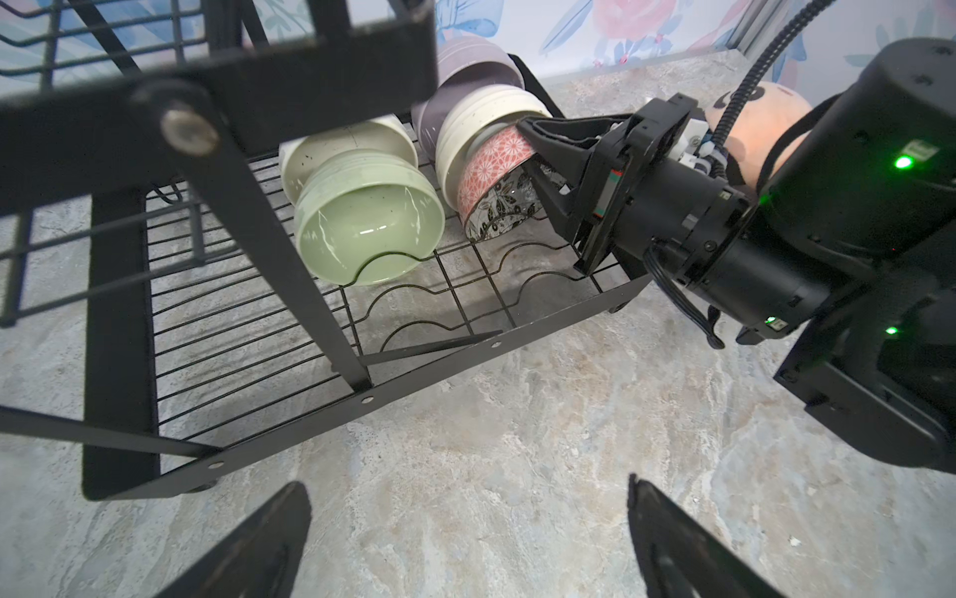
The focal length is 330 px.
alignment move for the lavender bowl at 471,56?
The lateral and vertical move bringing the gripper in line with the lavender bowl at 471,56 is 0.001 m right and 0.136 m up.
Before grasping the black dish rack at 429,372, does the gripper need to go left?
Yes.
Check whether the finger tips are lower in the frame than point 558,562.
No.
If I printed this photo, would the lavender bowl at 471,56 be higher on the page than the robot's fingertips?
Yes.
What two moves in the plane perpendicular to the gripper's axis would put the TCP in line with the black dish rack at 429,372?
In the gripper frame, pointing the fingers straight at the black dish rack at 429,372 calls for a shift of 0.030 m left and 0.059 m down.
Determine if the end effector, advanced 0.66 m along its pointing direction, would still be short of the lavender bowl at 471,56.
No.
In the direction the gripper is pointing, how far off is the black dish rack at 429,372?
Along where the gripper points, the separation between its tips and the black dish rack at 429,372 is 0.128 m.
